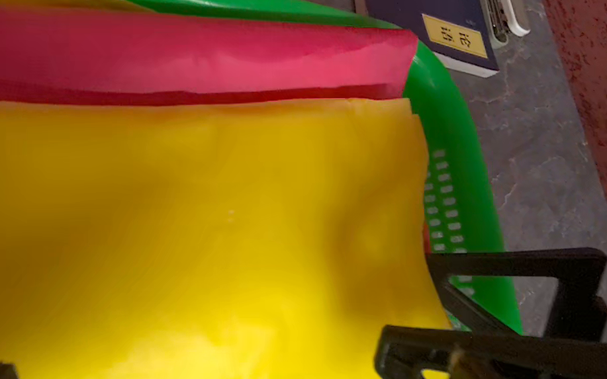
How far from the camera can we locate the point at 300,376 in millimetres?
173

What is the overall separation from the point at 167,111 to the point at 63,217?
0.162ft

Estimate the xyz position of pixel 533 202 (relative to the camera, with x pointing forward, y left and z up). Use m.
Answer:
(0.516, -0.235, -0.008)

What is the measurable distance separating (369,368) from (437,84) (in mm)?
179

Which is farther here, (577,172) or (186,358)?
(577,172)

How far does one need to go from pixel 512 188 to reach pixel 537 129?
3.99 inches

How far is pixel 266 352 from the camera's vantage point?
165 millimetres

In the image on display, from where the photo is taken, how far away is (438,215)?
1.018 ft

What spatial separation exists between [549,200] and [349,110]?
1.343ft

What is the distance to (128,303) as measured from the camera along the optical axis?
0.14 meters

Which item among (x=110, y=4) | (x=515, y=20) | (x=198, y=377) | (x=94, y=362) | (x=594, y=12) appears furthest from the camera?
(x=594, y=12)

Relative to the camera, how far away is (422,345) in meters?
0.16

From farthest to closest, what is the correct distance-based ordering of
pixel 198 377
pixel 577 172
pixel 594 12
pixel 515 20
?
pixel 594 12 > pixel 577 172 > pixel 515 20 > pixel 198 377

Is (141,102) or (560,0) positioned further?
(560,0)

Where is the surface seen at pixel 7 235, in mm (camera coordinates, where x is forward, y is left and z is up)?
(119, 85, -13)

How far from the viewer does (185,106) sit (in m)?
0.16

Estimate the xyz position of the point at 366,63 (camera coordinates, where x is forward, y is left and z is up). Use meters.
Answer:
(0.222, -0.030, 0.059)

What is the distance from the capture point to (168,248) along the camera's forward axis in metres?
0.14

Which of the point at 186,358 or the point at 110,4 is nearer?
the point at 186,358

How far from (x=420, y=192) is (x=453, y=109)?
0.314 feet

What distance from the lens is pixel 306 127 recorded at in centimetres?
18.8

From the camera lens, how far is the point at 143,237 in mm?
141

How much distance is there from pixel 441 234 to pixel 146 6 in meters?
0.22
